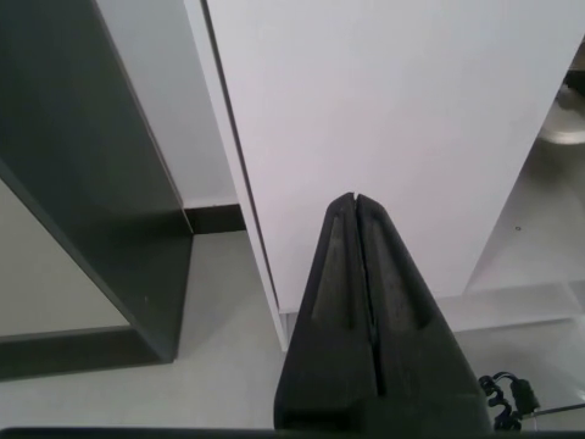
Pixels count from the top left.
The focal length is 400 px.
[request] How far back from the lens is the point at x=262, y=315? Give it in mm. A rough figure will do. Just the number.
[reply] 652
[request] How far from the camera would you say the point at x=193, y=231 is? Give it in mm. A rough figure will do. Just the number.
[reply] 767
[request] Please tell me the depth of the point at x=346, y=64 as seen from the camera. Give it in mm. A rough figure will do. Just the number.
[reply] 264
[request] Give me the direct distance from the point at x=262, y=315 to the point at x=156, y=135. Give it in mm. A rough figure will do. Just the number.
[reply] 323
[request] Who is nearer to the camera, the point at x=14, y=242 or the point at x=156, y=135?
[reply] point at x=14, y=242
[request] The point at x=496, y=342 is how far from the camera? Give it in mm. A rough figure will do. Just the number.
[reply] 594
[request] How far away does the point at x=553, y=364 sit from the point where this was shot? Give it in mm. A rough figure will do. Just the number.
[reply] 565
